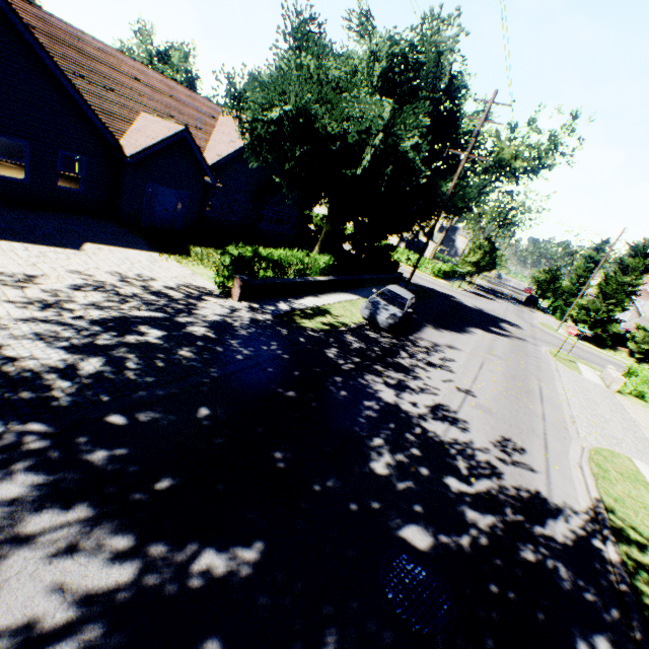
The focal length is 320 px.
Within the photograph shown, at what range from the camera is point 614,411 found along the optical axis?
1625 cm

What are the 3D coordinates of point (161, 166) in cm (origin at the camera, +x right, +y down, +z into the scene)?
(-829, -803, 1653)

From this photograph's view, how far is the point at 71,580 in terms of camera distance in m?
3.56

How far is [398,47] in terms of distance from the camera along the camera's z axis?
16.7 metres

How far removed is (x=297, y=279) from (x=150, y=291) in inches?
252

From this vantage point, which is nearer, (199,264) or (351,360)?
(351,360)

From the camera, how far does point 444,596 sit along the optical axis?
4844 millimetres

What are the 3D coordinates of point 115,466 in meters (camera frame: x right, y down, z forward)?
(-3.15, 2.14, 4.88)

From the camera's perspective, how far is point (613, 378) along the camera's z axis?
66.6 feet

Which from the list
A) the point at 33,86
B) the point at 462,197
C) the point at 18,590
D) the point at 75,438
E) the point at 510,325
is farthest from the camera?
the point at 510,325

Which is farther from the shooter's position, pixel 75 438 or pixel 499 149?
pixel 499 149

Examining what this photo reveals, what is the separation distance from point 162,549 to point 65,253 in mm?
10998

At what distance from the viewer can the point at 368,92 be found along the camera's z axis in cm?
1556

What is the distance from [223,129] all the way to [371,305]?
16956 millimetres

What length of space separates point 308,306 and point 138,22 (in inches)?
3486

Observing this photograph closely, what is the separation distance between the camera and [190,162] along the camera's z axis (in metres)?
17.6

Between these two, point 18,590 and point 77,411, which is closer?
point 18,590

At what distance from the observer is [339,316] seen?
47.8ft

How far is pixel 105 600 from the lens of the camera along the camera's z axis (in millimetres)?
3508

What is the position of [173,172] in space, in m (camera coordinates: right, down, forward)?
(-7.97, -8.02, 17.17)

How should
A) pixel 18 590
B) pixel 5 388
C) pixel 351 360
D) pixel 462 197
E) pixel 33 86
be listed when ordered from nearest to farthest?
pixel 18 590 → pixel 5 388 → pixel 351 360 → pixel 33 86 → pixel 462 197

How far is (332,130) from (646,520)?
692 inches

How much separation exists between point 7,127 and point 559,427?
23740 mm
